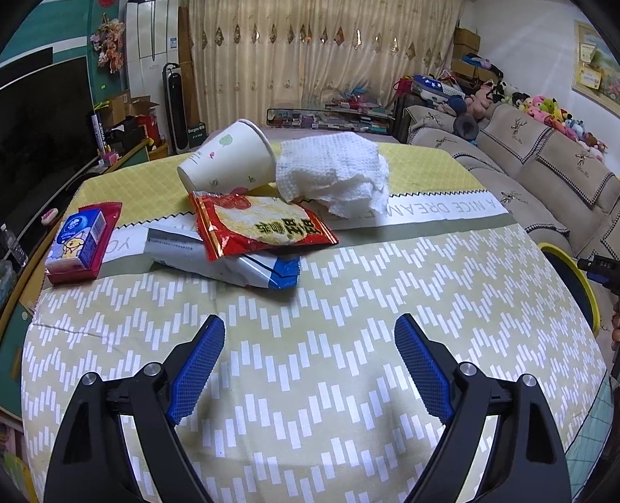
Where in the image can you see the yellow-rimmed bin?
(588, 296)

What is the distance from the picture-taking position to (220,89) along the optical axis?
6.736 feet

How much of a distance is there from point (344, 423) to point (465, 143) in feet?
6.513

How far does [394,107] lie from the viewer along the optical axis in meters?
2.171

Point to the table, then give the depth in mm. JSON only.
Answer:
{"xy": [349, 312], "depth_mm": 162}

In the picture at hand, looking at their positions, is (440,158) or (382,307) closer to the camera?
(382,307)

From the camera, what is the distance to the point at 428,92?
5.486 ft

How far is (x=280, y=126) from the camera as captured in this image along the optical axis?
2151 millimetres

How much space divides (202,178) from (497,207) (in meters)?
0.385

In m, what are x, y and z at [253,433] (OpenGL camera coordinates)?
(-0.029, -0.095, -0.100)

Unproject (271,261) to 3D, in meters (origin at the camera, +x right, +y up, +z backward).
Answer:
(-0.027, -0.007, -0.170)

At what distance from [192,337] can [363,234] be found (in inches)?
6.53

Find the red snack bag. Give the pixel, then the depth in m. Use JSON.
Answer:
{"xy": [261, 228], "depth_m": 0.171}

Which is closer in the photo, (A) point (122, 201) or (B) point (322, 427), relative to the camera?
(B) point (322, 427)

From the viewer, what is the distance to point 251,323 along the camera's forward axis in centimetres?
15.0

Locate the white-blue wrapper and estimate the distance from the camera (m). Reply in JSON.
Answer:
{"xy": [245, 268], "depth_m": 0.159}

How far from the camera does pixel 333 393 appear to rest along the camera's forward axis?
12.1 centimetres

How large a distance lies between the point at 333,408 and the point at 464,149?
1777 millimetres

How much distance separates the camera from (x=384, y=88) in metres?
2.200

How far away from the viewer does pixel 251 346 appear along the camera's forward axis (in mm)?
138

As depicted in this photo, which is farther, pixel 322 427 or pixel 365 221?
pixel 365 221
